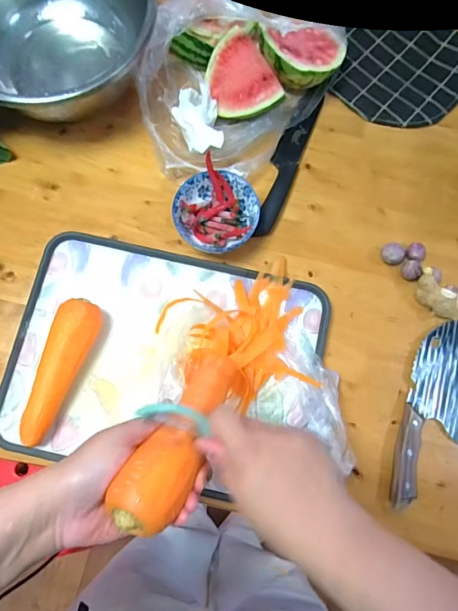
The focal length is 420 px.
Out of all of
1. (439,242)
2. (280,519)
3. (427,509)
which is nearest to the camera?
(280,519)

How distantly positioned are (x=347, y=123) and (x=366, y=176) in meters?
0.088

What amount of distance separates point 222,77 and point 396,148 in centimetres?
27.1

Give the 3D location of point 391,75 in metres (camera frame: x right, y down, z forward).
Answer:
(0.244, -0.347, 0.637)

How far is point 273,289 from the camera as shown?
21.90 inches

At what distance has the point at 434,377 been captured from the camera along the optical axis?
55.0 cm

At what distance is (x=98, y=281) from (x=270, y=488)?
0.362 meters

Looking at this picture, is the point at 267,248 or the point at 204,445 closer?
the point at 204,445

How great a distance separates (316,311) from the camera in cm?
55.4

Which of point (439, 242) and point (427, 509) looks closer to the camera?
point (427, 509)

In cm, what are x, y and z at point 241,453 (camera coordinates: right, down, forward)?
(1.0, 11.3, 32.5)

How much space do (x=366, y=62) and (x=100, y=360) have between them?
1.916 feet

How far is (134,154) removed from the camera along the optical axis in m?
0.611

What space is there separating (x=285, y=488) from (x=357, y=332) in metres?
0.308

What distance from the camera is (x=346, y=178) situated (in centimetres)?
60.7

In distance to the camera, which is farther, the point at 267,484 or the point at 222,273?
the point at 222,273

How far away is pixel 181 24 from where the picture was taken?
56.1 centimetres

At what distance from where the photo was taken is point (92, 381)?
0.533m

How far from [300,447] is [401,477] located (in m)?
0.261

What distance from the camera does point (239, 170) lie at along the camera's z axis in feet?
1.890

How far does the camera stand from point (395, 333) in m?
0.567

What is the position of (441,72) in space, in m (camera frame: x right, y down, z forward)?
(0.318, -0.348, 0.632)

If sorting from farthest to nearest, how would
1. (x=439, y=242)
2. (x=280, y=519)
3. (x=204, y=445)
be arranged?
(x=439, y=242), (x=204, y=445), (x=280, y=519)
